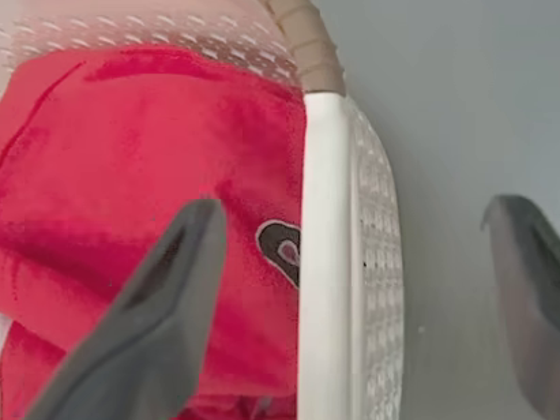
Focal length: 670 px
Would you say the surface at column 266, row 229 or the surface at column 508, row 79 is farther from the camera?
The surface at column 508, row 79.
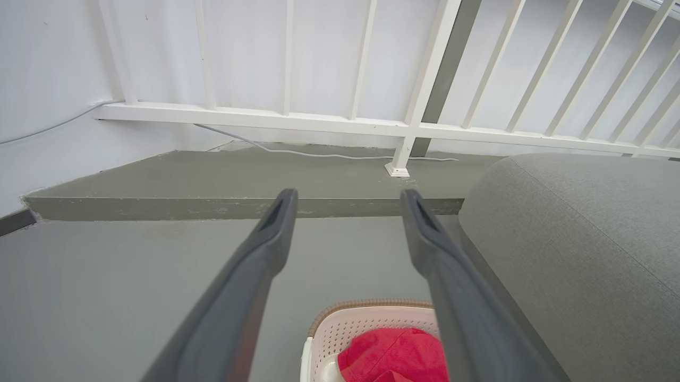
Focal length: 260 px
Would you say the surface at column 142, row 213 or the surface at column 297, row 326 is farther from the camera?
The surface at column 142, row 213.
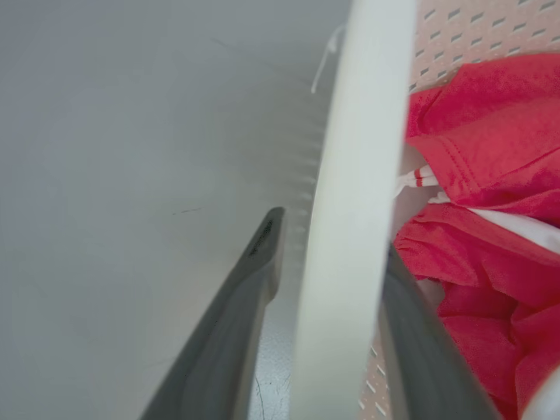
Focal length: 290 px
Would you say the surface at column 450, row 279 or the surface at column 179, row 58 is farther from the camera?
The surface at column 179, row 58.
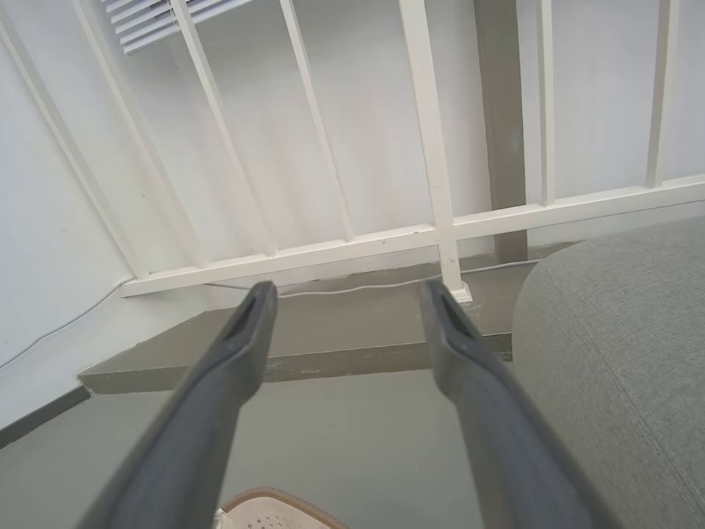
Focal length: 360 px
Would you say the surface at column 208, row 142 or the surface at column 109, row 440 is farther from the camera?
The surface at column 208, row 142.
